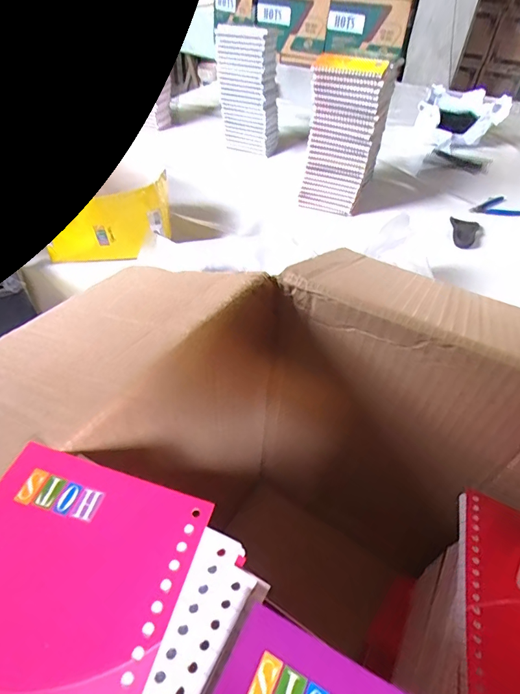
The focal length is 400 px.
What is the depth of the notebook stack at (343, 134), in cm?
87.7
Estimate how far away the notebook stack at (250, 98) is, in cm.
104.0
